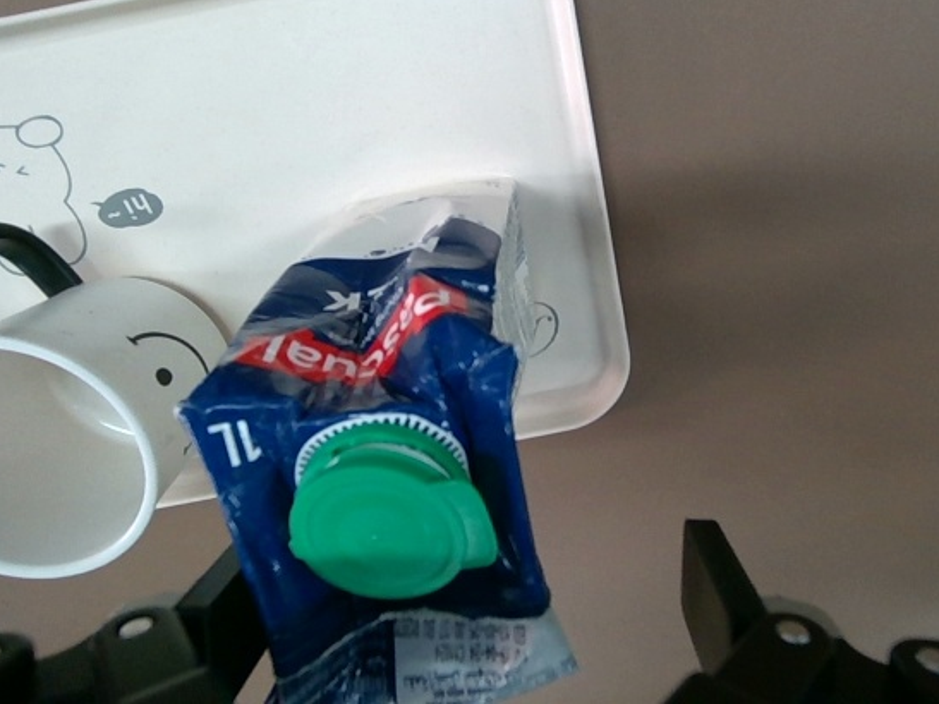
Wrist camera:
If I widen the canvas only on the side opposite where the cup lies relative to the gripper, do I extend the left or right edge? Right
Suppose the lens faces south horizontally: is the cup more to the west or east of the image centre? East
